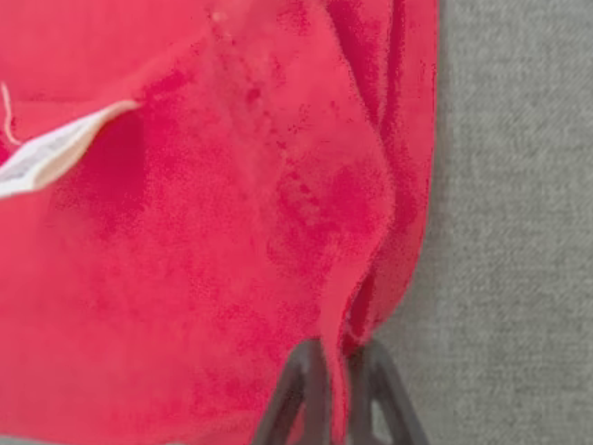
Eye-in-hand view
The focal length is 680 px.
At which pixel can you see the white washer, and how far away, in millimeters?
No white washer in view, so I can't say.
Is there a label in this image?
Yes
